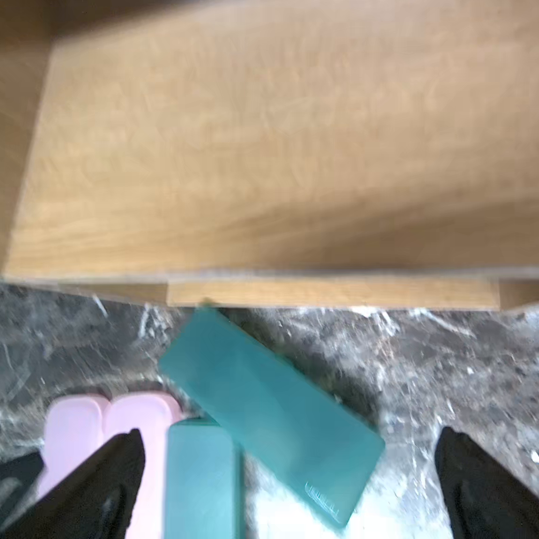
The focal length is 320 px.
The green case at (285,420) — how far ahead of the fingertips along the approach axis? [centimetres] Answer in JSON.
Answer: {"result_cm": 11.1}
